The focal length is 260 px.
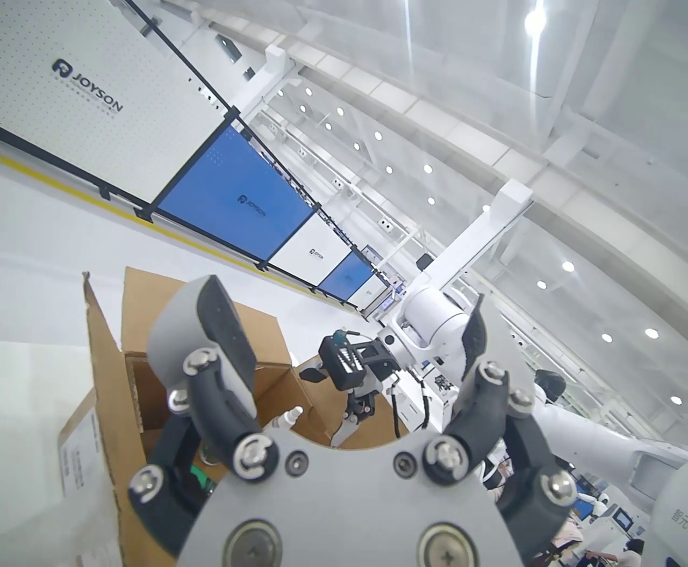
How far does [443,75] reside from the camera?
5.004m

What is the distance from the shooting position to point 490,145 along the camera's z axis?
5214mm

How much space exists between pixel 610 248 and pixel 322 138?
308.94 inches

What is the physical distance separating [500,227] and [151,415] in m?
6.236

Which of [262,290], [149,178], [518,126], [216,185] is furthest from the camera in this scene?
[518,126]

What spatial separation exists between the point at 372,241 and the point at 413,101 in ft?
11.703

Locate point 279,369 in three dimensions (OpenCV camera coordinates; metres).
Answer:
(-0.139, 0.168, 0.498)

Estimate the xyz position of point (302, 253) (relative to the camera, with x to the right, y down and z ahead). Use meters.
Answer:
(-0.684, -0.427, 3.676)

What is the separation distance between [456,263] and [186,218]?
5.276 m

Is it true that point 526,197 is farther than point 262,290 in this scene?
Yes

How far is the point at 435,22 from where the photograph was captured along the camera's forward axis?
4.278 metres

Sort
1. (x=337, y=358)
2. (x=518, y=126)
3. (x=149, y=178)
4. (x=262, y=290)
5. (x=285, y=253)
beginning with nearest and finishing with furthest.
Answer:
(x=337, y=358), (x=149, y=178), (x=262, y=290), (x=285, y=253), (x=518, y=126)

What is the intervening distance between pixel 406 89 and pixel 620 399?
29.683 feet

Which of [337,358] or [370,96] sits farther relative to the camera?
[370,96]

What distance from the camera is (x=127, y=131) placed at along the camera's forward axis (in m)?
1.606

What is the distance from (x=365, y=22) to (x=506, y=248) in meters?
6.209

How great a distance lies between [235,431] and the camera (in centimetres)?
6.3

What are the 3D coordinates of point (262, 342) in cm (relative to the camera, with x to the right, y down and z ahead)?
(-16.6, 11.1, 47.9)

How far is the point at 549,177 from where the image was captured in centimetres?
473.1

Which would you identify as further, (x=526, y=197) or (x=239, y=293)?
(x=526, y=197)

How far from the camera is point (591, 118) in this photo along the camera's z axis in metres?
3.865

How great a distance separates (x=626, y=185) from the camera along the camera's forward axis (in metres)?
4.076

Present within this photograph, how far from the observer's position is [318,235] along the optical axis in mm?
3624
